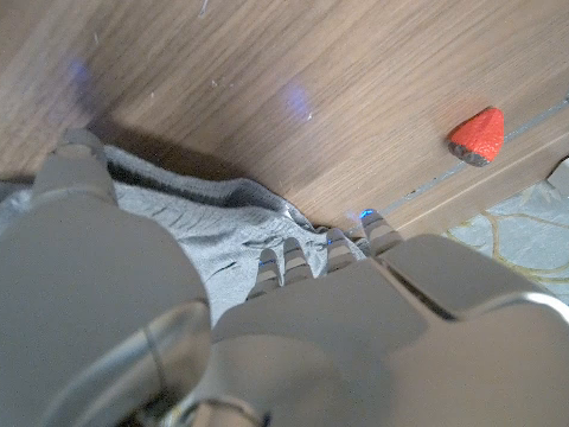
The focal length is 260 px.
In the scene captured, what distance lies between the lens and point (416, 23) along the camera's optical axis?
16.9 centimetres

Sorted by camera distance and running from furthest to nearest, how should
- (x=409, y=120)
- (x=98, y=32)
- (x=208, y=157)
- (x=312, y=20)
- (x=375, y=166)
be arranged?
(x=375, y=166), (x=409, y=120), (x=208, y=157), (x=312, y=20), (x=98, y=32)

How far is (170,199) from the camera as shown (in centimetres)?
18.1

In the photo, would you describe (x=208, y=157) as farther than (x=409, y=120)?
No

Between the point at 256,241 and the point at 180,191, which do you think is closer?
the point at 180,191

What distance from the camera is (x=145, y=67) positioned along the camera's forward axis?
0.425 feet

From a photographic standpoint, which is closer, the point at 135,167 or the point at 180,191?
the point at 135,167

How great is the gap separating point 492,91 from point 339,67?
0.567ft

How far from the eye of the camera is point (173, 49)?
0.128 meters

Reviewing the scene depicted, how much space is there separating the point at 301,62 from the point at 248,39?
0.036m

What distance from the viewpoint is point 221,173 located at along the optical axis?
7.94 inches

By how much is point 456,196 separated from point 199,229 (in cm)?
40.2

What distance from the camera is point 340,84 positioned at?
18.3 cm

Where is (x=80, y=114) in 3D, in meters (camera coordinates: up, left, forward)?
(0.048, 0.107, 0.134)

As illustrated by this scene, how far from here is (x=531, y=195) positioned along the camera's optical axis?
20.90 inches

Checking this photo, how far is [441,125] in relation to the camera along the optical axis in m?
0.263

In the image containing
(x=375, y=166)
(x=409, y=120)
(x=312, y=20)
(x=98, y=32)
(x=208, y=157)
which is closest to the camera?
(x=98, y=32)

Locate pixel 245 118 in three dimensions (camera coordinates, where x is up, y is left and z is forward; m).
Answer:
(0.058, 0.026, 0.174)

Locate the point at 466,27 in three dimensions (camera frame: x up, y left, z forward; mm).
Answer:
(114, -121, 186)

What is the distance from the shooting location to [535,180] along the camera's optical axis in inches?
20.28

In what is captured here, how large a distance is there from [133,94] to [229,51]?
0.055 m

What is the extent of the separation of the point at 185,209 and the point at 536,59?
31.3cm

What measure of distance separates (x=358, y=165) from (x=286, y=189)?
7.6cm
